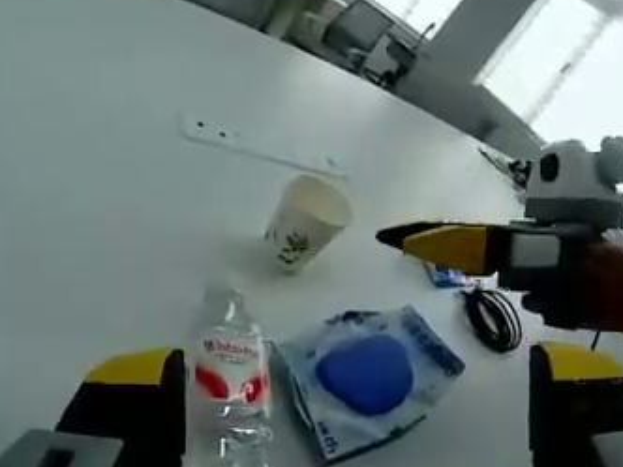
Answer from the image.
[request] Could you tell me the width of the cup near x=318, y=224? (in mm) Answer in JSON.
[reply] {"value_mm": 61}
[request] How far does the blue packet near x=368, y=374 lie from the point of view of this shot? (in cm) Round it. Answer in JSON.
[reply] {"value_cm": 32}
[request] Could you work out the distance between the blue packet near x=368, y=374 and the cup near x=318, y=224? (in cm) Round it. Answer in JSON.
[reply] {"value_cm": 14}
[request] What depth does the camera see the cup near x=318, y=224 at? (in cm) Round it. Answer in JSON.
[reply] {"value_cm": 35}
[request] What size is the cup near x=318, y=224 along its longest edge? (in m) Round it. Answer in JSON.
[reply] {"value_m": 0.09}
